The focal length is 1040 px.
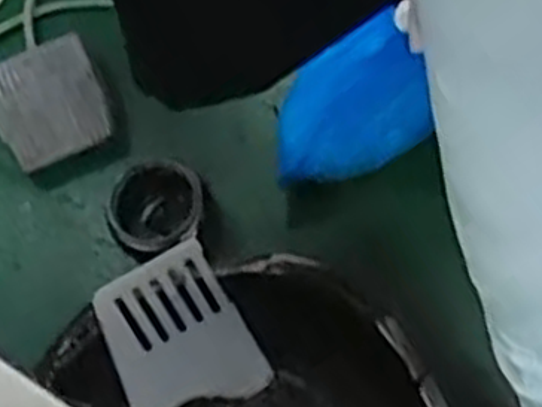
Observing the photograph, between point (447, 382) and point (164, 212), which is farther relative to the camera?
point (164, 212)

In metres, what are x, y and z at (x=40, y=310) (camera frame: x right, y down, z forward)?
(-0.151, 0.071, 0.706)

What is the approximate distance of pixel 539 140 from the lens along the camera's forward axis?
0.369 meters

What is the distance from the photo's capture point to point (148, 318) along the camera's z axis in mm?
638

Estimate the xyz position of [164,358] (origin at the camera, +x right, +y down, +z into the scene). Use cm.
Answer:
(-6.5, 9.5, 64.7)

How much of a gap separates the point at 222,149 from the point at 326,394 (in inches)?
7.08

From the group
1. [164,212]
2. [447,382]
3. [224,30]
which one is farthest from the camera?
[164,212]

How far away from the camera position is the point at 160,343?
64.3cm

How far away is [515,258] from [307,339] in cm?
29.2

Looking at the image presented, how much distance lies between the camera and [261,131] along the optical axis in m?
0.726

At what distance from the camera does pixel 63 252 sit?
728 mm

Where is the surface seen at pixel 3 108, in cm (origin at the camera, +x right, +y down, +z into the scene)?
(-18.3, -6.6, 73.5)

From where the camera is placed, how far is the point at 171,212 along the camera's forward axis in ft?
2.381

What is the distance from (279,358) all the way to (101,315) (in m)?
0.117

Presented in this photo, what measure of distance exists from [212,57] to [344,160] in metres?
0.160

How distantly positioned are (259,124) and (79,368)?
0.207 m

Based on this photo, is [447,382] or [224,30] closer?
[224,30]

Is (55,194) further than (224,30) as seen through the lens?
Yes

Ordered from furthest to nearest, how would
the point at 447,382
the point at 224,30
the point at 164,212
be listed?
1. the point at 164,212
2. the point at 447,382
3. the point at 224,30

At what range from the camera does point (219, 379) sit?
0.663 metres

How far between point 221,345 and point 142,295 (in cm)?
6.0

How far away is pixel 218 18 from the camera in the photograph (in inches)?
21.26

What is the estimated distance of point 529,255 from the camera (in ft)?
1.294
